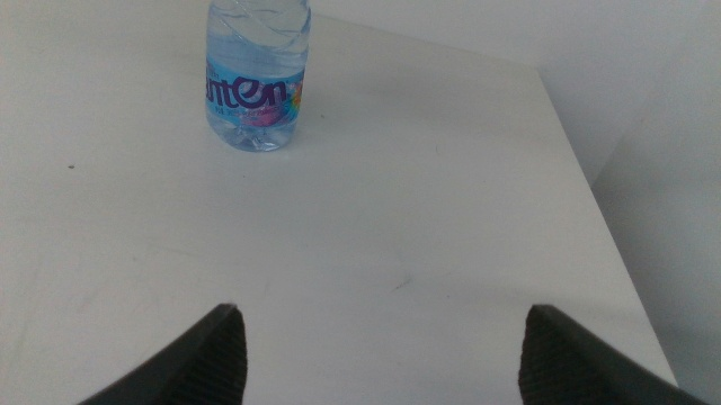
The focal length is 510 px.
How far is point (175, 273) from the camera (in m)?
0.276
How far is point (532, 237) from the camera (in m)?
0.367
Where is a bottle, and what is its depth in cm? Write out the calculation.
Position in the image: (259, 28)
Endpoints: (206, 73), (302, 76)
Size in the image = √((302 - 206)² + (76 - 73)²) = 96 px
Real size ≈ 6.3 cm
Depth = focal length · real size / size in the image = 510 · 6.3 / 96 = 33.5 cm
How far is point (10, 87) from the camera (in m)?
0.362
